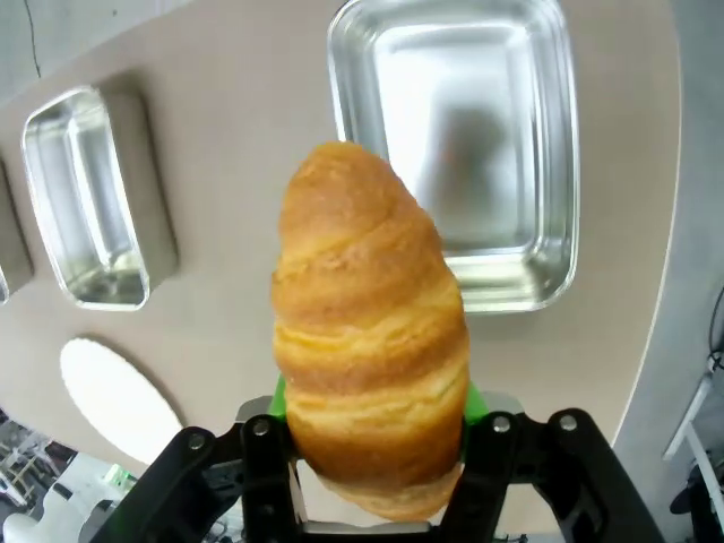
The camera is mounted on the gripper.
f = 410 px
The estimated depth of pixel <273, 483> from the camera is 0.09 m.
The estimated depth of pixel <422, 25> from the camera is 0.22 m.
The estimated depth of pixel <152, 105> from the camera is 0.28 m.
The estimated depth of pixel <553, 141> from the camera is 0.22 m.
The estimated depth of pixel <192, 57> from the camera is 0.26 m.
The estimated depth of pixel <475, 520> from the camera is 0.07 m.
